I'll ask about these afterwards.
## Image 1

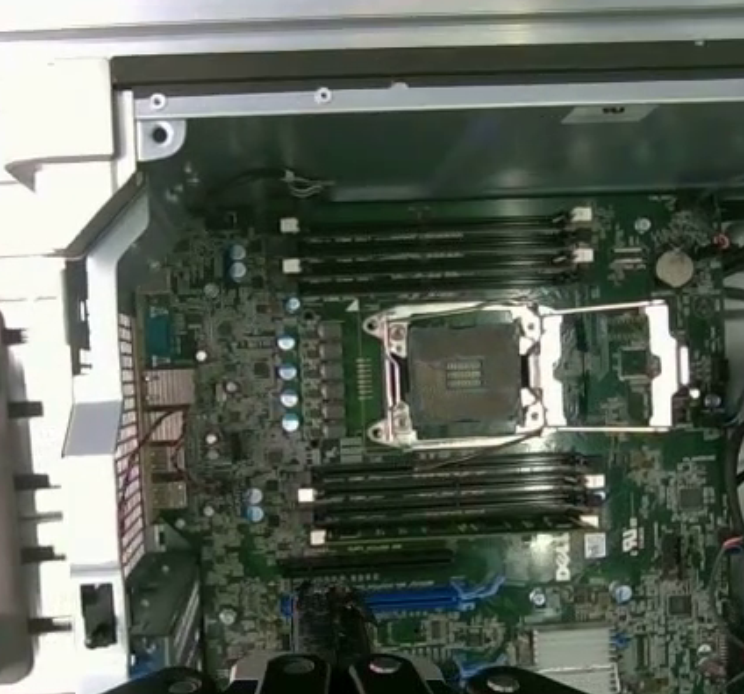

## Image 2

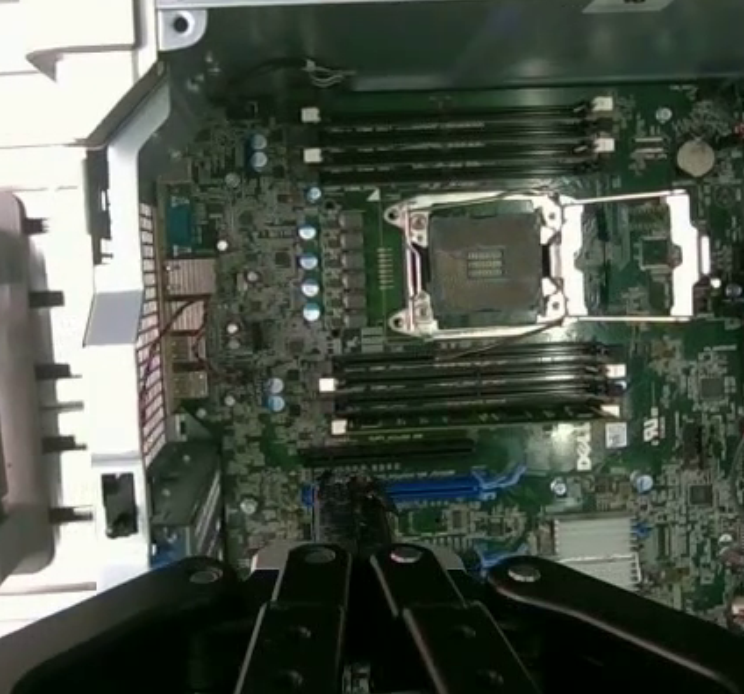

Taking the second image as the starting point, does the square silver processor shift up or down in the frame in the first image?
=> Down
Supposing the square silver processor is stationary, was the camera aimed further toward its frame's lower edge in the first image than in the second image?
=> No
